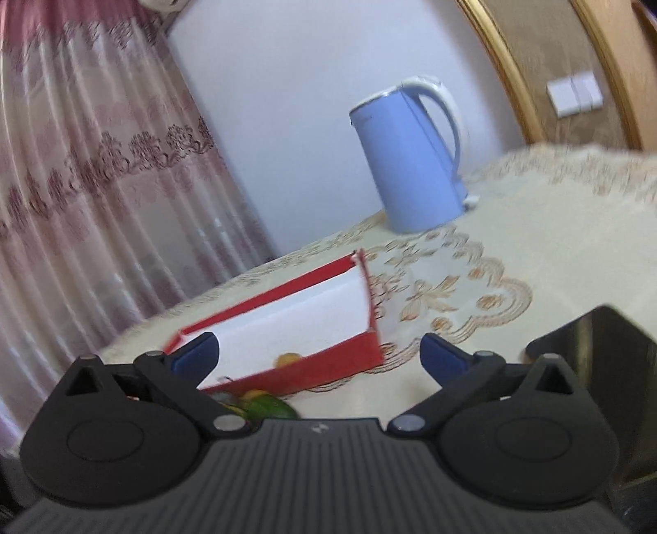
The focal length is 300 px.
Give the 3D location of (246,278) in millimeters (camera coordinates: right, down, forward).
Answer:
(-173, 43, 714)

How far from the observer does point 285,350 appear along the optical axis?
0.32 m

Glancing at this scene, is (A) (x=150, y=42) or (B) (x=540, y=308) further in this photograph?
(A) (x=150, y=42)

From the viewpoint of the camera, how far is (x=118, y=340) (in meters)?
0.78

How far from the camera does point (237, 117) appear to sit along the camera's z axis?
1296 mm

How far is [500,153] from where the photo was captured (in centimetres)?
83.8

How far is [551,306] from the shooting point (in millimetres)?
184

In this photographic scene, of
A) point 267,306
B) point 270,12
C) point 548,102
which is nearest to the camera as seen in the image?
point 267,306

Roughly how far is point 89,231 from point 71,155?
321 millimetres

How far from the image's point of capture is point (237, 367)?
0.33m

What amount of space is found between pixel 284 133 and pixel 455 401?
132.4 centimetres

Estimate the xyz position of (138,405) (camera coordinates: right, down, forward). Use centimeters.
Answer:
(-4.1, 3.3, 5.6)

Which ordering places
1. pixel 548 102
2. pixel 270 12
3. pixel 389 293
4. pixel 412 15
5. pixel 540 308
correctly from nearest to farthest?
pixel 540 308
pixel 389 293
pixel 548 102
pixel 412 15
pixel 270 12

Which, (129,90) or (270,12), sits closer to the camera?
(270,12)

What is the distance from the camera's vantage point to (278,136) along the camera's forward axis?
4.111 ft

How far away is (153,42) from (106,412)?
187.8 centimetres

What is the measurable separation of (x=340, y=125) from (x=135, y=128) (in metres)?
0.91

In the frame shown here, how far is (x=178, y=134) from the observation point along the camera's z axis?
127.4 centimetres

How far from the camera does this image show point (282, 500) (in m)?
0.04

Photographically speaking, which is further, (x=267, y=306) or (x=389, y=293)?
(x=267, y=306)

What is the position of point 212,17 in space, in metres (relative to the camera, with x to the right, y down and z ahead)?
(-0.525, -1.194, 1.084)

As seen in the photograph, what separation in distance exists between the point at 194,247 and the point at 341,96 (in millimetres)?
880

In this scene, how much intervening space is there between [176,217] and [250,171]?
41.9cm
